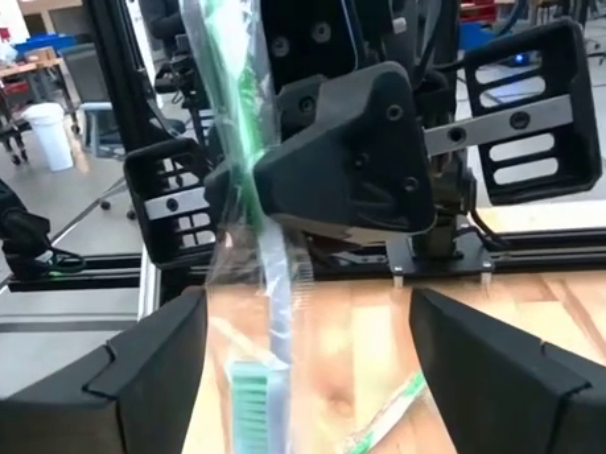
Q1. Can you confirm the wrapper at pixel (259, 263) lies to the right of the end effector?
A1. No.

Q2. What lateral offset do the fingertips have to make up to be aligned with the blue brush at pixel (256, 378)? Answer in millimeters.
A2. 15 mm left.

